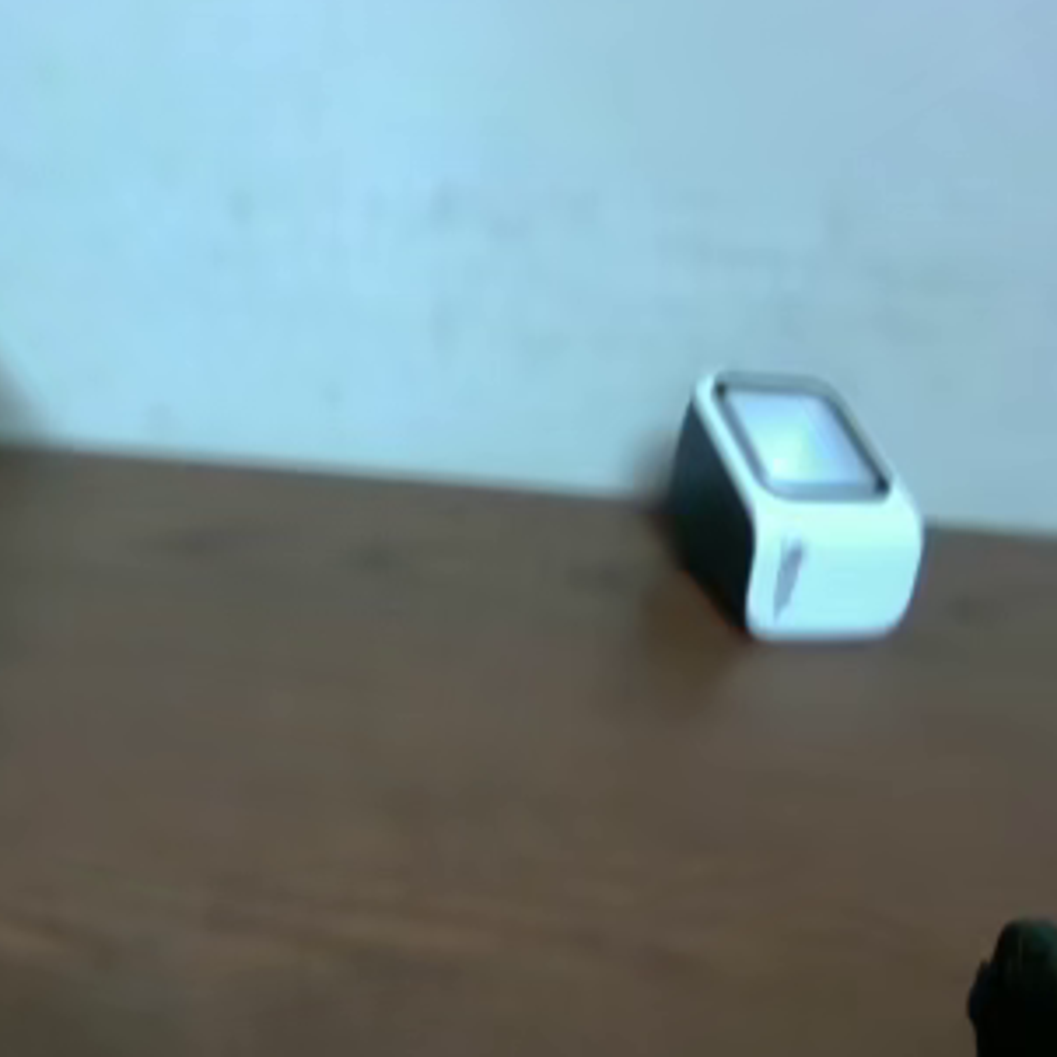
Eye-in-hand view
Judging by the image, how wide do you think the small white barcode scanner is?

12.1 cm.

